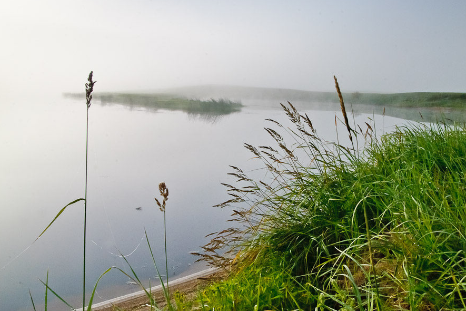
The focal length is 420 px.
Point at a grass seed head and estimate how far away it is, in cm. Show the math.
Location: (89, 89)
Edge pixels: (88, 108), (91, 71)
Apparent span = √((91 − 88)² + (108 − 71)²) = 37 px
True span ≈ 9.4 cm
Distance from the camera = focal length × true span / apparent span = 420 × 9.4 / 37 = 106.7 cm
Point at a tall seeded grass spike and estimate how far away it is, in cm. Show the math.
Location: (163, 210)
Edge pixels: (162, 181), (168, 303)
Apparent span = √((168 − 162)² + (303 − 181)²) = 122 px
True span ≈ 34.0 cm
Distance from the camera = focal length × true span / apparent span = 420 × 34.0 / 122 = 117.0 cm
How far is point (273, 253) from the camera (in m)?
1.705
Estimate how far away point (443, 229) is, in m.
1.370
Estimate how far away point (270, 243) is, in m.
1.761
